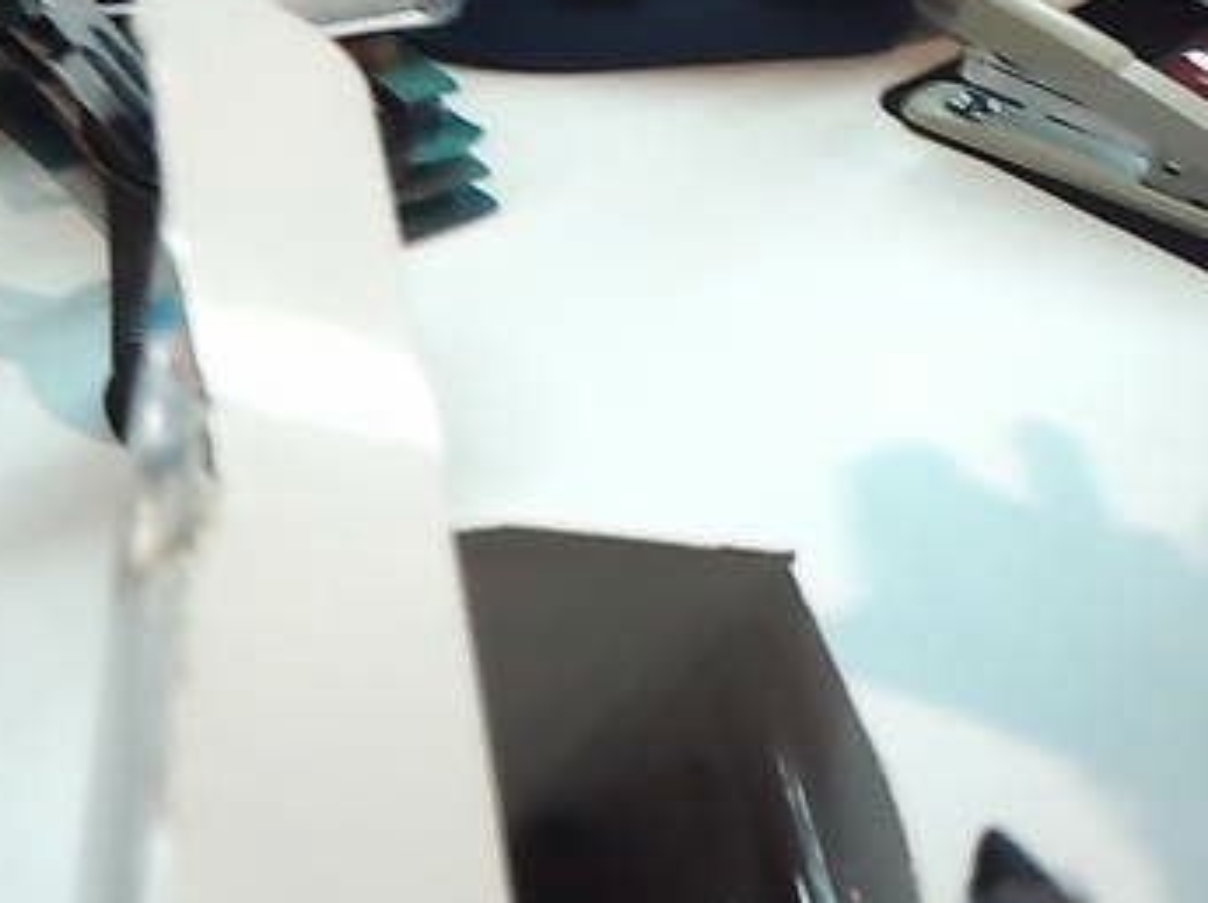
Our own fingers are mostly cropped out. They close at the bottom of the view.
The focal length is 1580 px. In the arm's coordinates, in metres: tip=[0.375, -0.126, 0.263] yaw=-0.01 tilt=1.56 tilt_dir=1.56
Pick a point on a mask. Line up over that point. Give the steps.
Mask: at (677, 838)
Spot straight below the gripper: (354, 882)
Gap right in the image: about 0.033 m
Gap up in the image: about 0.074 m
Image right, in the arm's axes = (cos(yaw), sin(yaw)) = (cos(-0.01), sin(-0.01)) = (1.000, -0.010)
Image up, in the arm's axes = (-sin(yaw), cos(yaw)) = (0.010, 1.000)
Move = gap right * image right + gap up * image up = 0.033 * (1.000, -0.010) + 0.074 * (0.010, 1.000) = (0.034, 0.074) m
New position = tip + move = (0.375, -0.126) + (0.034, 0.074) = (0.409, -0.052) m
Distance to move = sqrt(0.034^2 + 0.074^2) = 0.081 m
Already lined up (within 0.02 m)? 0.081 >= 0.02, so no
